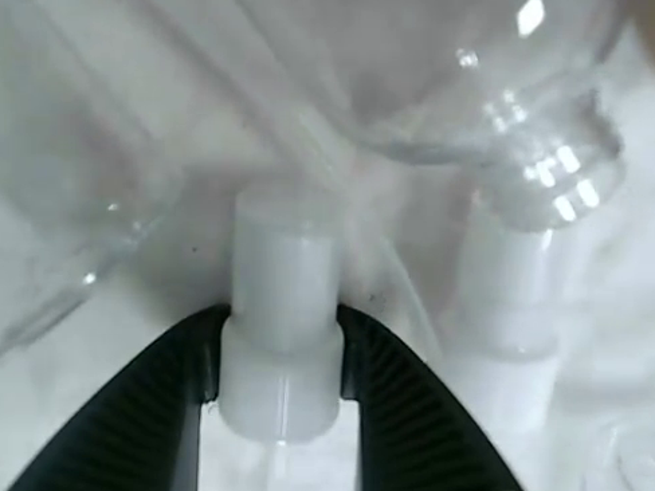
[request] Is the surface at (58, 52) nearer than 20 cm to the camera or not? Return a boolean.
[reply] True
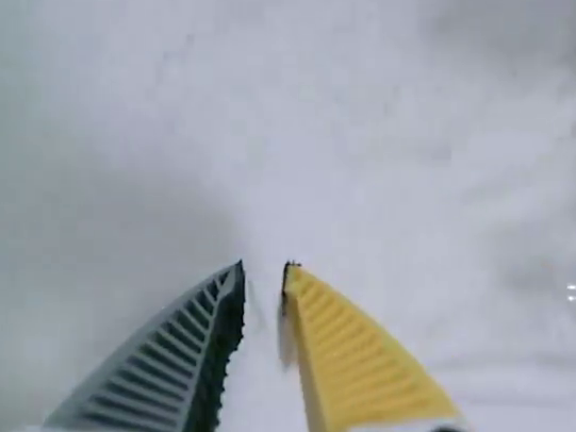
[request] Is the surface at (301, 82) nearer than 29 cm to the camera or not? Return a boolean.
[reply] True
